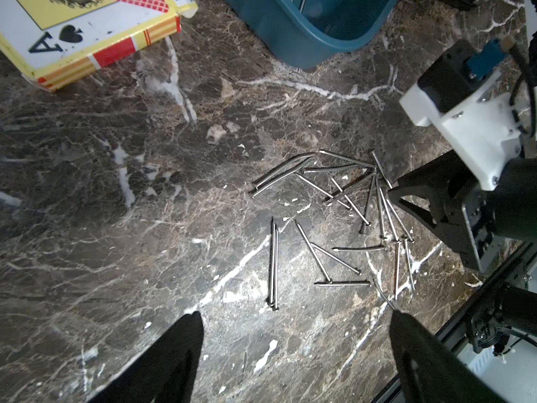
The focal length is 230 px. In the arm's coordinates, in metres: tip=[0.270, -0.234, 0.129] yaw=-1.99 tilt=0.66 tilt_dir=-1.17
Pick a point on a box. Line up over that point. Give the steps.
Box: at (60, 39)
Going straight down, the gripper lands at: (236, 257)
Offset right in the picture ≈ -0.102 m
Offset up in the picture ≈ 0.134 m
Picture right, in the arm's axes = (cos(yaw), sin(yaw)) = (cos(-1.99), sin(-1.99)) = (-0.407, -0.913)
Picture up, in the arm's axes = (-sin(yaw), cos(yaw)) = (0.913, -0.407)
Move = offset right × picture right + offset up × picture up = -0.102 × (-0.407, -0.913) + 0.134 × (0.913, -0.407) = (0.164, 0.039) m
New position = tip + move = (0.270, -0.234) + (0.164, 0.039) = (0.434, -0.195) m
Length of the move = √(0.164² + 0.039²) = 0.169 m
Lined up before moving (within 0.02 m)? 0.169 ≥ 0.02, so no
